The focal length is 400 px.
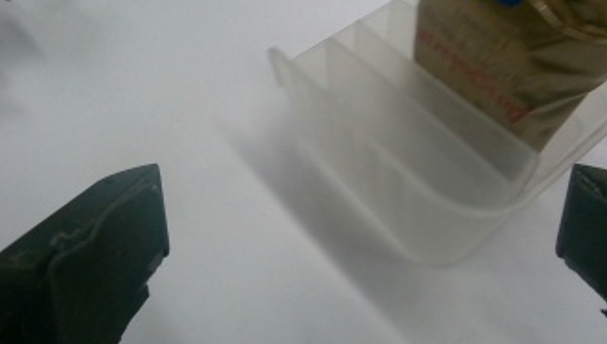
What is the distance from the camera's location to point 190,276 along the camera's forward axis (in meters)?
0.225

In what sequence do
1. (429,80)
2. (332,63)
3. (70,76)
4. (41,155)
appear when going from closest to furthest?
(429,80) < (332,63) < (41,155) < (70,76)

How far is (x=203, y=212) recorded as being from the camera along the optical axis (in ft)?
0.799

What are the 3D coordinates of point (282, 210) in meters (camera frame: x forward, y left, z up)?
(0.240, 0.012, -0.023)

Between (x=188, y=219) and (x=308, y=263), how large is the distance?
0.077 m

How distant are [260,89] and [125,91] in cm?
10.1

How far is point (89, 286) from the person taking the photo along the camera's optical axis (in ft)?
0.212

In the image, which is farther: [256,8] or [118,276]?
[256,8]

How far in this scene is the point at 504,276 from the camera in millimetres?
211

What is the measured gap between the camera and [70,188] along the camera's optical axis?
0.859 ft

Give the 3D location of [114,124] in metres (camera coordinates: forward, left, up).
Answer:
(0.285, 0.132, 0.034)

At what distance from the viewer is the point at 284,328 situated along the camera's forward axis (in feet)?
0.683

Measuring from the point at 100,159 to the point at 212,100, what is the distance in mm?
83

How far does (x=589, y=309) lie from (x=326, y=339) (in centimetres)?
13.6

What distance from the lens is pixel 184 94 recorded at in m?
0.292

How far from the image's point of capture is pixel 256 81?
0.292 m

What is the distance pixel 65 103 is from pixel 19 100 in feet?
0.131

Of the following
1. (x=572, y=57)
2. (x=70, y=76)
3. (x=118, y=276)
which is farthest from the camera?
(x=70, y=76)

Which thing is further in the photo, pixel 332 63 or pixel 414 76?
pixel 332 63

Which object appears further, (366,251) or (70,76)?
(70,76)

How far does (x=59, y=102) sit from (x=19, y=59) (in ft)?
0.237

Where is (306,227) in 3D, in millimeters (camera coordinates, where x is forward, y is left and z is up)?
(234, -2, -32)

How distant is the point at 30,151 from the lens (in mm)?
282
